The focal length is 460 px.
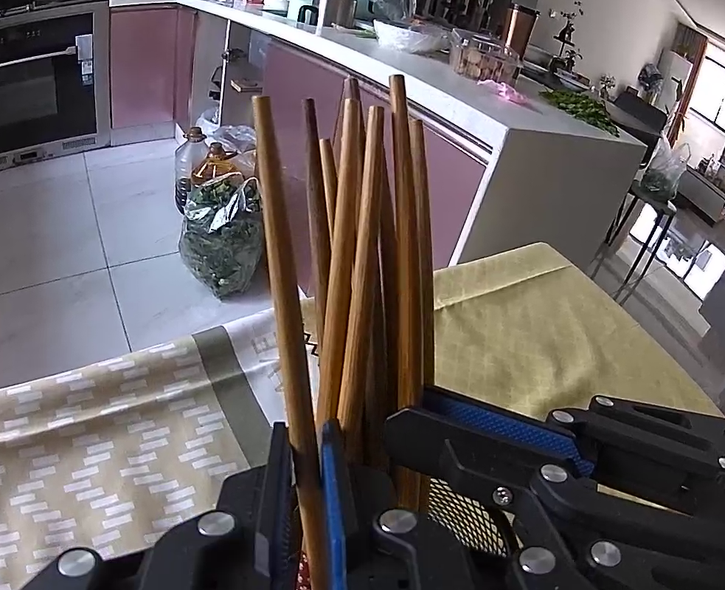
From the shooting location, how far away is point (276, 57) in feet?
3.64

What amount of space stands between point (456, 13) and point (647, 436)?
12.447ft

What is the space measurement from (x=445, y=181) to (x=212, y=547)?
0.72m

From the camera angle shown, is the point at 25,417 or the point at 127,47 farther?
the point at 127,47

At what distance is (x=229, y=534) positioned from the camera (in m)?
0.07

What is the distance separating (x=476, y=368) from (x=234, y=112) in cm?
150.6

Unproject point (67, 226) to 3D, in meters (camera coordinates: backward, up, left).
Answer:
(-1.466, 0.281, 1.120)

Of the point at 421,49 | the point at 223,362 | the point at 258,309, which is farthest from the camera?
the point at 258,309

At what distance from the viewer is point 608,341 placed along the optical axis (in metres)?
0.40

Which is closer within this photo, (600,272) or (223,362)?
(223,362)

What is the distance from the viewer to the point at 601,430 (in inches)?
4.74

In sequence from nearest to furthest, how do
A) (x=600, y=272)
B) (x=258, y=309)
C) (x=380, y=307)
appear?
(x=380, y=307), (x=258, y=309), (x=600, y=272)

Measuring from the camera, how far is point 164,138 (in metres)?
2.15

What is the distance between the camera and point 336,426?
0.12 meters

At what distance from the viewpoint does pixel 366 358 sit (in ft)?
0.42

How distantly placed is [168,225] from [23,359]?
2.520ft

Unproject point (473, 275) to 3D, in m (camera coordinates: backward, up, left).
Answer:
(-0.431, 0.019, -0.108)

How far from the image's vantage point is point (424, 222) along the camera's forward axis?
0.13m

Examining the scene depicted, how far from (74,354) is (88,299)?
0.23 m

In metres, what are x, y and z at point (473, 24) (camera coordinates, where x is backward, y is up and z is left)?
(-2.254, 1.561, -0.692)

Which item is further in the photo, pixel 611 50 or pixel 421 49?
pixel 611 50

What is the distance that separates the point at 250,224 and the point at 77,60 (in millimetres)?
1358

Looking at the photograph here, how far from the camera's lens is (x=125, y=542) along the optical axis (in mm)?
180
